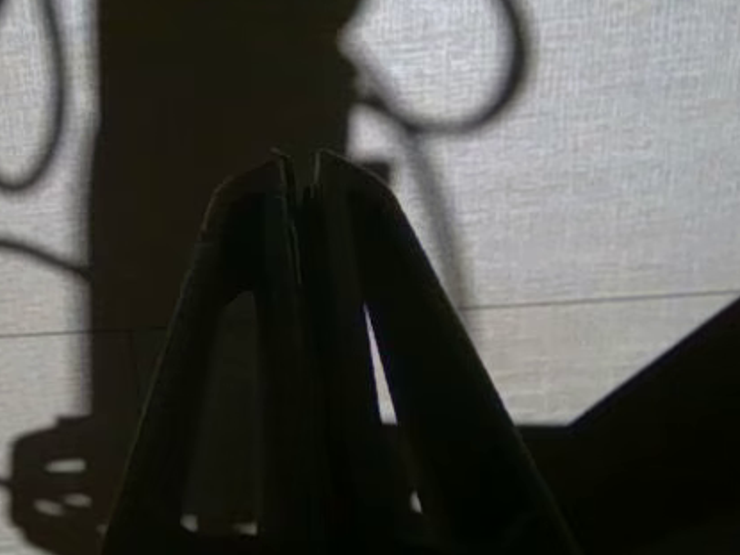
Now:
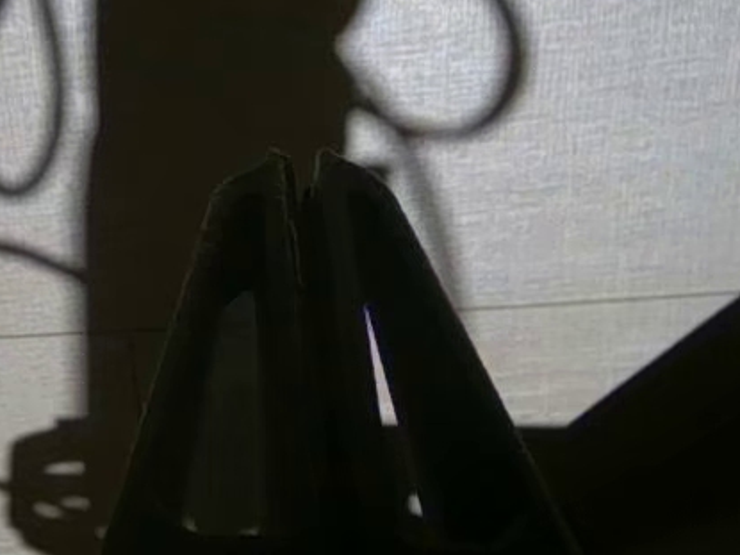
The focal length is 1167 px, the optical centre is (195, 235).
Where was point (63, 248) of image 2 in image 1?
[64, 246]
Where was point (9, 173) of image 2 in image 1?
[10, 172]
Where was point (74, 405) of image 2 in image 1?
[75, 404]
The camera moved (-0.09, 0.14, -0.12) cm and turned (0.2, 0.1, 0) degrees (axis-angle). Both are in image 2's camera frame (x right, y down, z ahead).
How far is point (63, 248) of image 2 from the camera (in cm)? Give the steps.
Same point in image 1: (64, 246)
Lens distortion: small
Corrected for the turn = (64, 246) rotated by (-0.2, -0.1, 0) degrees = (62, 250)
Parallax in y = 250 − 248 = 2 px, too small to triangulate
Estimated depth ≈ 47.0 cm
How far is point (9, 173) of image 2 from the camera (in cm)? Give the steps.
Same point in image 1: (10, 172)
Lens distortion: small
Corrected for the turn = (10, 172) rotated by (-0.2, -0.1, 0) degrees = (8, 176)
Parallax in y = 176 − 173 = 3 px, too small to triangulate
Estimated depth ≈ 45.8 cm
